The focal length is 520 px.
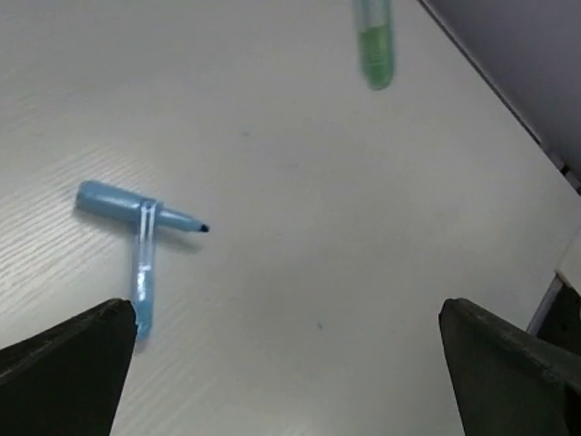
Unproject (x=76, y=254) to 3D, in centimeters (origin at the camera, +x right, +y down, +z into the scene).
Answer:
(-12.4, 2.1, 30.5)

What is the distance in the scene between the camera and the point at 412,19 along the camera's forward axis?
562mm

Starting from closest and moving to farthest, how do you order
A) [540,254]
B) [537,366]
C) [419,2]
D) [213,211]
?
[537,366]
[213,211]
[540,254]
[419,2]

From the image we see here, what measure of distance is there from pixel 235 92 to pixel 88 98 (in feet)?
0.359

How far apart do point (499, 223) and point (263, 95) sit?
0.255m

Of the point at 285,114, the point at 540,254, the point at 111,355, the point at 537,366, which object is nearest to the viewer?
the point at 537,366

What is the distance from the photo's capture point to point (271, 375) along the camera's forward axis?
0.328m

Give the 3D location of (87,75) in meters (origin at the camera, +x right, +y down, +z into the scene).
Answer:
(-0.135, -0.095, 0.357)

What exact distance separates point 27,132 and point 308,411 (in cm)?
24.5

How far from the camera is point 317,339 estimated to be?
1.162 ft

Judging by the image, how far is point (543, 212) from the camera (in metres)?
0.535

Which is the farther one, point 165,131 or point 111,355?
point 165,131

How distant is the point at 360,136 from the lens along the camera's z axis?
45.4cm

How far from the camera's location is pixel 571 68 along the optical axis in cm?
58.4

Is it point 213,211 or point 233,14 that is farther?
point 233,14

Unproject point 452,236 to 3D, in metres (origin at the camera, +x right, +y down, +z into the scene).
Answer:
(0.143, 0.017, 0.457)

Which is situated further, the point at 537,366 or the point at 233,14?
the point at 233,14

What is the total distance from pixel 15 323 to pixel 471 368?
9.60 inches

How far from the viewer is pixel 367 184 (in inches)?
17.13

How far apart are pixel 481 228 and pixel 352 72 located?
0.613 feet

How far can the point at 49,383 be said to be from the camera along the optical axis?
0.336ft

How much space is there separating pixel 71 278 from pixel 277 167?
17.0 centimetres

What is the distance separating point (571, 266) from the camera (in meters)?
0.512
